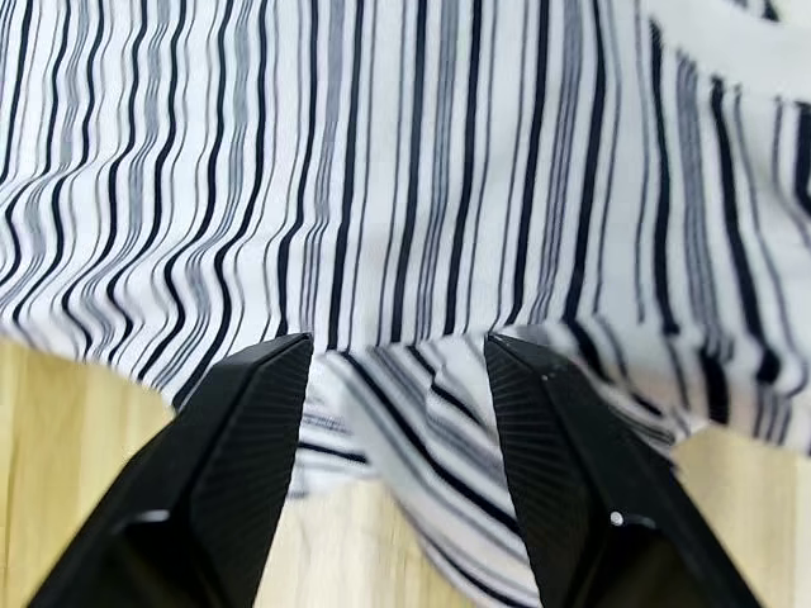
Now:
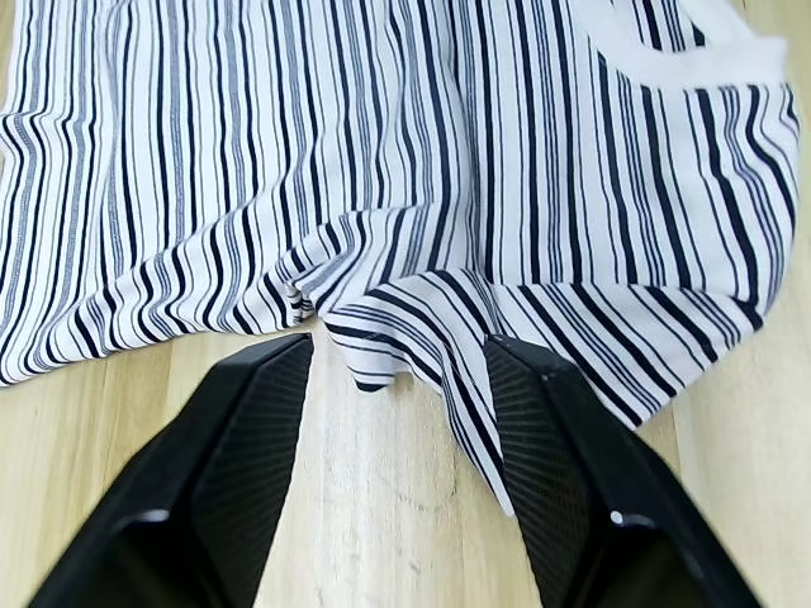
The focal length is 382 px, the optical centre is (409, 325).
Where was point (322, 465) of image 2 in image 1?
hidden
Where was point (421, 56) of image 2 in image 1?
out of view
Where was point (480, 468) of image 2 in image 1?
hidden
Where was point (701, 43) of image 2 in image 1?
out of view
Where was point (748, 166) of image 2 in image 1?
out of view
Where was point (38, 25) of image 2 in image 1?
out of view
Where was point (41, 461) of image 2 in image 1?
out of view
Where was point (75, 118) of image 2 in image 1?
out of view
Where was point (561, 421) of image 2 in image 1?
on the gripper
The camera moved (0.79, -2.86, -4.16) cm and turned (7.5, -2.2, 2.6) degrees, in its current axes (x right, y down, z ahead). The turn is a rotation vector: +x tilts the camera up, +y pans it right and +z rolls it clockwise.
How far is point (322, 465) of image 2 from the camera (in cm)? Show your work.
Same point in image 1: hidden, so can't triangulate
Depth ≈ 15.9 cm
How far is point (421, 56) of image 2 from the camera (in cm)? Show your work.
Same point in image 1: out of view, so can't triangulate
Depth ≈ 19.0 cm
